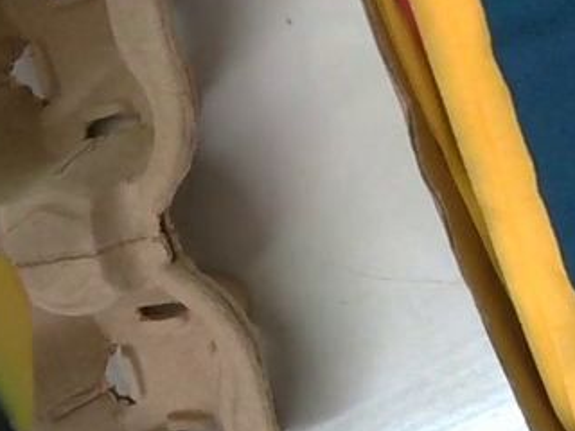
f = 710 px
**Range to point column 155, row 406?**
25.3 cm

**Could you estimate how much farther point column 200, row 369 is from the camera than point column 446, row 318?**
3.3 cm

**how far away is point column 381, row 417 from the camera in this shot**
22.4 cm

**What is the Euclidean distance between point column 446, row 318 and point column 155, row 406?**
11.0 cm

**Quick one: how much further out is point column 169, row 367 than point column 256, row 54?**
3.7 cm

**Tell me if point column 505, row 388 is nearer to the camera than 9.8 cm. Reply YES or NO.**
NO

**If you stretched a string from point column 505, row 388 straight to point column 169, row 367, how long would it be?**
11.1 cm

